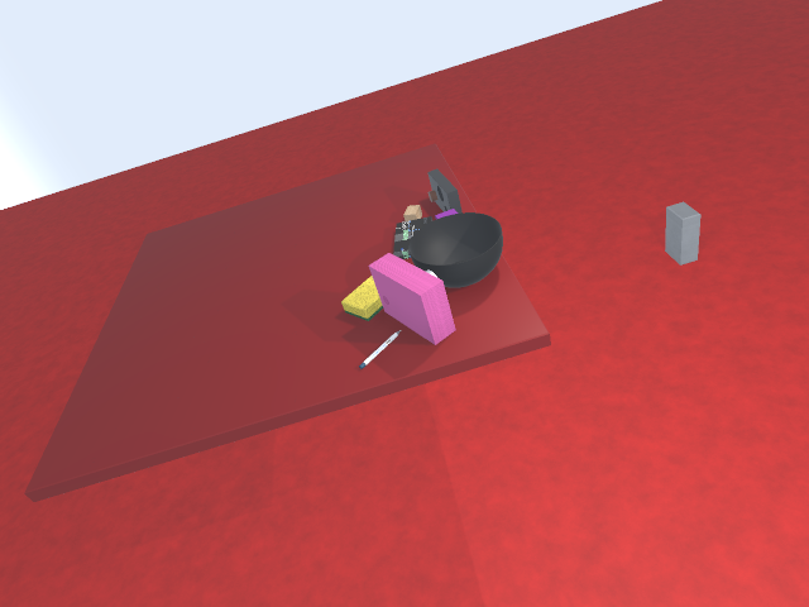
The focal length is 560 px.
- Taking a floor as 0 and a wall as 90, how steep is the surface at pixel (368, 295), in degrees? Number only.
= 1
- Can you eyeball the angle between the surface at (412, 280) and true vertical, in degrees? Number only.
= 90
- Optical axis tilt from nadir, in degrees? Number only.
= 54
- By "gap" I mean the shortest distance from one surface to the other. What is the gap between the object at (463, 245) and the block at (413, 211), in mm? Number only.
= 172
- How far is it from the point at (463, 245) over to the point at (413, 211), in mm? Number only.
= 213
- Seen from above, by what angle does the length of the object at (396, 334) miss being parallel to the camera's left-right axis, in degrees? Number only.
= 48
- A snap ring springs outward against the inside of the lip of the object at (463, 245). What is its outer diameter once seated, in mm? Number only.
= 178
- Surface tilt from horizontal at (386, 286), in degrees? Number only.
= 90
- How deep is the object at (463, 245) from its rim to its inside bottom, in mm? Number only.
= 85
